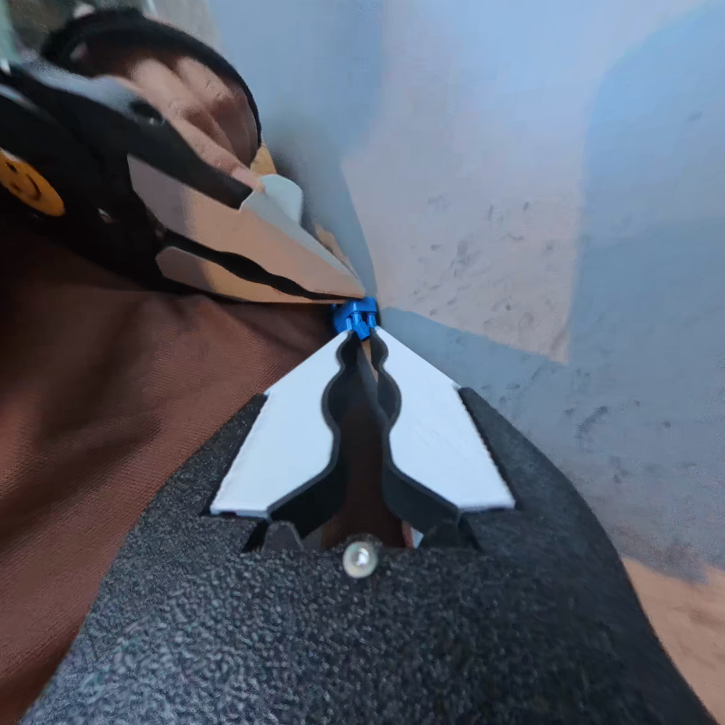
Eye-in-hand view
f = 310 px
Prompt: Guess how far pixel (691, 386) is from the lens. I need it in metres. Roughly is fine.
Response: It's about 0.08 metres away.

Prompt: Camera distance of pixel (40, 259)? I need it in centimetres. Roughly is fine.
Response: Roughly 15 centimetres from the viewpoint.

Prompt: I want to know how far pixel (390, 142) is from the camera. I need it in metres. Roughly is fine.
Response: Looks like 0.14 metres.

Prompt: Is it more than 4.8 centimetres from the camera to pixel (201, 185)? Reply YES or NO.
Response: YES.

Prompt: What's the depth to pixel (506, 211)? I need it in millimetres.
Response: Pixel (506, 211) sits about 106 millimetres away.

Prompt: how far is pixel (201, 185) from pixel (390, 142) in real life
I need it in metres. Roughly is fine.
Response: Just about 0.08 metres.

